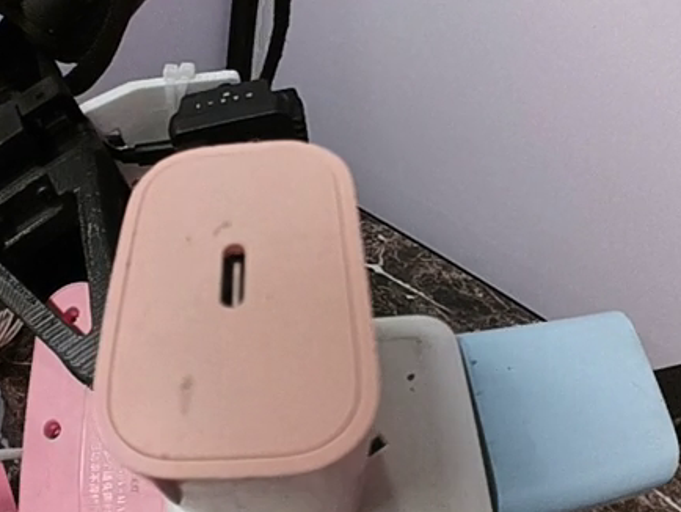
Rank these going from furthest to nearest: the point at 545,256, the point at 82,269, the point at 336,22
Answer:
the point at 336,22, the point at 545,256, the point at 82,269

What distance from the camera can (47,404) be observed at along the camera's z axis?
14.8cm

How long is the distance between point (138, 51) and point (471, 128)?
0.463 metres

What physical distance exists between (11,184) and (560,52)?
20.63 inches

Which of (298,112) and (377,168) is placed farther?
(377,168)

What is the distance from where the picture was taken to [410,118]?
0.663 metres

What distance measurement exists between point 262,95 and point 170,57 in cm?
62.3

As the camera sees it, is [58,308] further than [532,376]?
Yes

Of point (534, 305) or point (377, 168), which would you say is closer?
point (534, 305)

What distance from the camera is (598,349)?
0.107m

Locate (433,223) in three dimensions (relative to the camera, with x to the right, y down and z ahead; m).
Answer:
(0.121, -0.042, 0.690)

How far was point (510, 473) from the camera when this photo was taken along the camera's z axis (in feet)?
0.297

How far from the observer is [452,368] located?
0.097 metres

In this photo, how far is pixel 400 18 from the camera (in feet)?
2.043

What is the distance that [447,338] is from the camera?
0.101 meters

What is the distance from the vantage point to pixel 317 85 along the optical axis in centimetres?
74.8

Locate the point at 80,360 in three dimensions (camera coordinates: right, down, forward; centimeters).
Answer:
(-8.0, 3.1, 15.0)

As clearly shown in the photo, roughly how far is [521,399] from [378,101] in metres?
0.630

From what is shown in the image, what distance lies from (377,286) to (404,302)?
0.035 meters

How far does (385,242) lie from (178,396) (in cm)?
62.7

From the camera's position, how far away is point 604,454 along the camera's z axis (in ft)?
0.303

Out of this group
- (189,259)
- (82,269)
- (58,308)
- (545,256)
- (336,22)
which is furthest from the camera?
(336,22)

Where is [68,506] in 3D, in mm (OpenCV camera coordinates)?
(-80, 72, 131)
